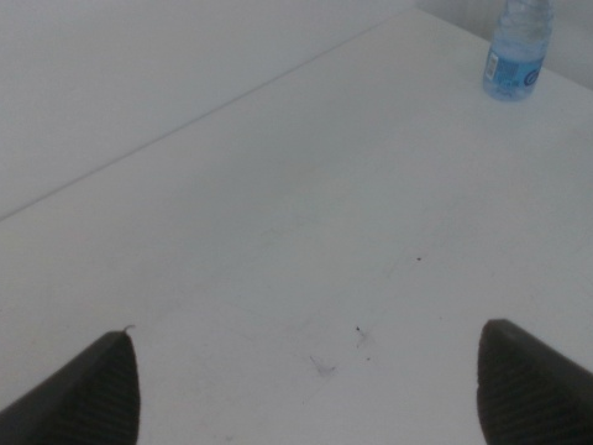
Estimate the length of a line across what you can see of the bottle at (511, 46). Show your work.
Physical span ≈ 6.2 cm
Endpoints: (492, 41), (545, 55)
Span in the image = √((545 - 492)² + (55 - 41)²) = 55 px
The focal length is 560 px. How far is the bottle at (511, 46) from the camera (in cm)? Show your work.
Distance from the camera = focal length × physical span / span in the image = 560 × 6.2 / 55 = 63.1 cm
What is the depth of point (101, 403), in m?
0.097
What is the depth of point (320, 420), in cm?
45.4
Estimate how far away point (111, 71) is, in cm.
59.8
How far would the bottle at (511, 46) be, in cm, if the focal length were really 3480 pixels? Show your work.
Distance from the camera = focal length × physical span / span in the image = 3480 × 6.2 / 55 = 392.3 cm
